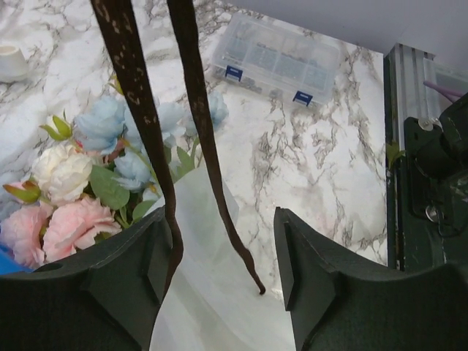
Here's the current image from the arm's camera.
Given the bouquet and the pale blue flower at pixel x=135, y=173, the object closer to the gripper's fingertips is the pale blue flower.
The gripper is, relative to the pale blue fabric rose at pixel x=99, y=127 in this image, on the right.
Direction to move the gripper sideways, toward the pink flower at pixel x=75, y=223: left.
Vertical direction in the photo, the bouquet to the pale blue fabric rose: up.
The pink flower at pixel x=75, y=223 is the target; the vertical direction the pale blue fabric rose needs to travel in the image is down.
